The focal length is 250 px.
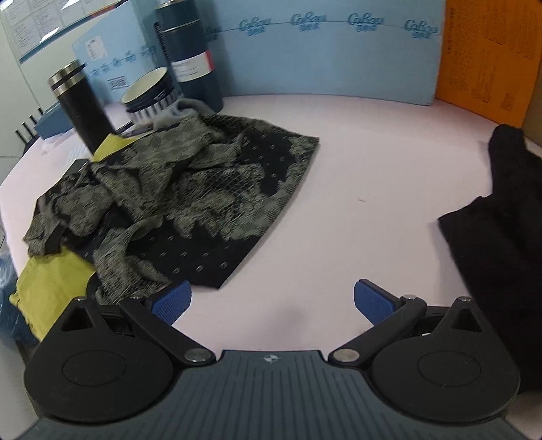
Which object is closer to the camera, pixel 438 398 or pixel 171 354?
pixel 438 398

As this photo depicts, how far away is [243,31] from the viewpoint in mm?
332

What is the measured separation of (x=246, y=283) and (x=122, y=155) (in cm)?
22.7

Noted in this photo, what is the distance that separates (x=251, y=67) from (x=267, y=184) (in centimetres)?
26.3

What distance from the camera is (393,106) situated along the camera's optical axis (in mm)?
355

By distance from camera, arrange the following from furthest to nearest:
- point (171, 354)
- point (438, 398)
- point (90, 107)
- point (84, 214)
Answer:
point (90, 107)
point (84, 214)
point (171, 354)
point (438, 398)

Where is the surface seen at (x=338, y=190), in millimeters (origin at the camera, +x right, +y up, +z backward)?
(73, 35, -263)

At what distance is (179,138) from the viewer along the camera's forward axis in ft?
0.960

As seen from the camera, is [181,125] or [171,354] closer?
[171,354]

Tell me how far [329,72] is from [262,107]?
13.0cm

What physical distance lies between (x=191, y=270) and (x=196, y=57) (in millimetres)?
328

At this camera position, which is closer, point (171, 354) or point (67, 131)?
point (171, 354)

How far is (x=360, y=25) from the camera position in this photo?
277mm

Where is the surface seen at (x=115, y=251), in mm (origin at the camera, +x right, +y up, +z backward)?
(-139, -25, -195)

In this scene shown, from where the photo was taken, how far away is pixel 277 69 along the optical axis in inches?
14.99

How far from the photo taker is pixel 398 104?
35.8cm

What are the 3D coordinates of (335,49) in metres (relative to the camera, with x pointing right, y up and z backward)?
(0.103, 0.276, -0.324)

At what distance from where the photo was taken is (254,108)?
40.4cm

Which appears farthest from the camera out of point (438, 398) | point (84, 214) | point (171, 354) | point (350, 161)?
point (350, 161)

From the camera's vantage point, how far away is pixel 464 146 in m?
0.279

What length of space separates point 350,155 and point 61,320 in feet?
1.029

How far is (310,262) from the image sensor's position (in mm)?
218

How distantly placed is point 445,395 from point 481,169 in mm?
341
